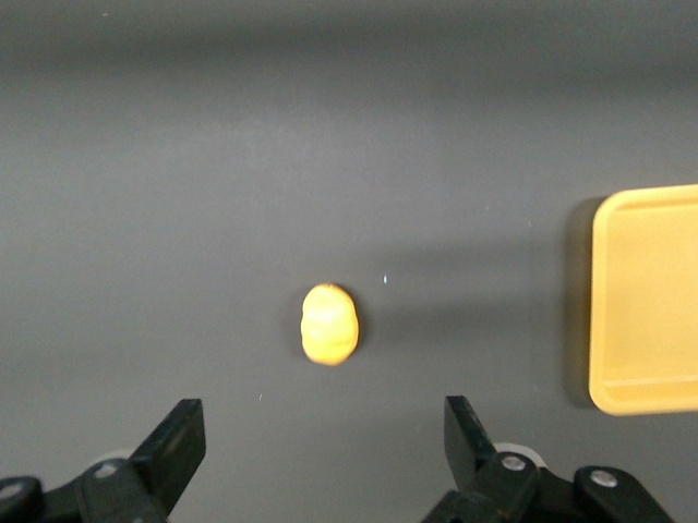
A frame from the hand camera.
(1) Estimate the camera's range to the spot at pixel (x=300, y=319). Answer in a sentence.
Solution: In camera coordinates, the spot at pixel (x=300, y=319) has a depth of 50.9 centimeters.
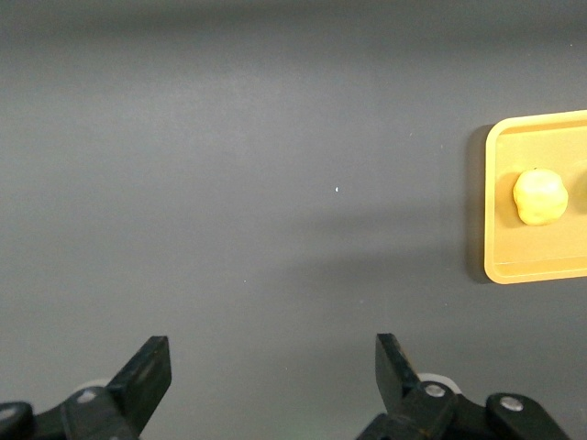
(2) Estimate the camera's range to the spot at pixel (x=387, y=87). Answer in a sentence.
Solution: In camera coordinates, the spot at pixel (x=387, y=87) has a depth of 54.0 centimeters.
